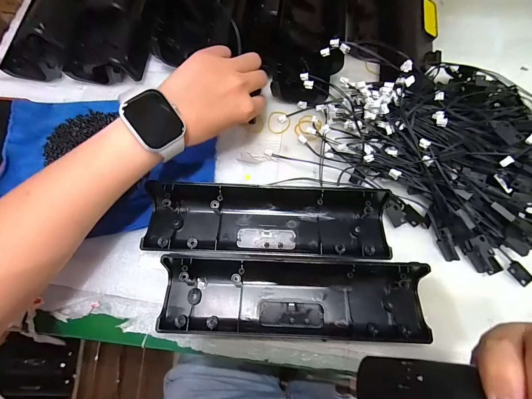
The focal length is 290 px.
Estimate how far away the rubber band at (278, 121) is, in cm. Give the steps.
Edge pixels: (267, 122), (290, 122)
True size ≈ 2.9 cm
Size in the image = 290 - 267 = 23 px
Depth = focal length × true size / size in the image = 290 × 2.9 / 23 = 36.6 cm
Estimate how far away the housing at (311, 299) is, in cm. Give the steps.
Edge pixels: (165, 293), (419, 302)
True size ≈ 24.0 cm
Size in the image = √((419 - 165)² + (302 - 293)²) = 254 px
Depth = focal length × true size / size in the image = 290 × 24.0 / 254 = 27.4 cm
